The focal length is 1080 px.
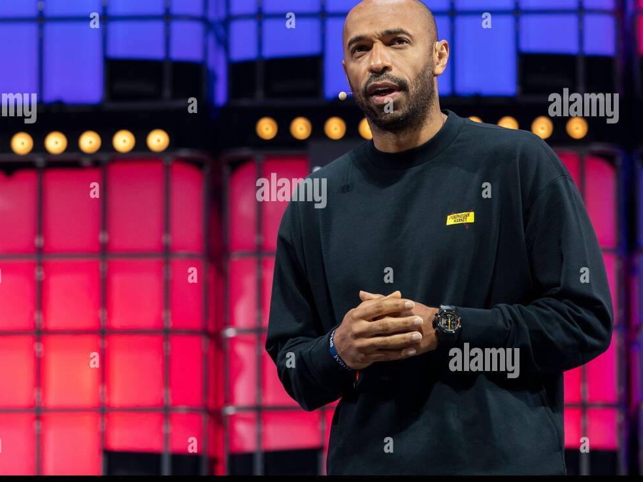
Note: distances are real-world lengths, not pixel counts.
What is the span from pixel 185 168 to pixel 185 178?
0.06 m

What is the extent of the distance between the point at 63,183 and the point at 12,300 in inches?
29.3

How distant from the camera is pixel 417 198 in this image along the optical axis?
2.01 metres

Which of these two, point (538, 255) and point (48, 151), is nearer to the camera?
point (538, 255)

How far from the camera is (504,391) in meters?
1.96

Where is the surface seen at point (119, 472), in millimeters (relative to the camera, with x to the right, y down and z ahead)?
(-1137, 1306, 6058)

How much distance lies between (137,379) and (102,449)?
0.44 meters

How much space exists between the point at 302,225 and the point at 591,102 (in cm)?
449

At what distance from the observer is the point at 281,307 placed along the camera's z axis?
2148 mm

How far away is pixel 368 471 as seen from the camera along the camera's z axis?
1.98 metres

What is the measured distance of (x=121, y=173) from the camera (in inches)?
247

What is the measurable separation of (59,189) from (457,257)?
4670 millimetres

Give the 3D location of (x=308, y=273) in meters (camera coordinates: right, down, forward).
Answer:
(-0.03, 0.06, 2.12)

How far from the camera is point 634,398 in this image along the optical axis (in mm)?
6092

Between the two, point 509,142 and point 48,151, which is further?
point 48,151

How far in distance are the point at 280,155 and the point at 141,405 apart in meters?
1.64

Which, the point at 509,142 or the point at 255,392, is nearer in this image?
the point at 509,142

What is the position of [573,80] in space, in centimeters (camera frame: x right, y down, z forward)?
(145, -92, 621)

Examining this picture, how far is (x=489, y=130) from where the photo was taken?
2061 mm

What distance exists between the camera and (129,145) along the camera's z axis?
6.19 metres

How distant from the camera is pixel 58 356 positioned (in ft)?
20.2
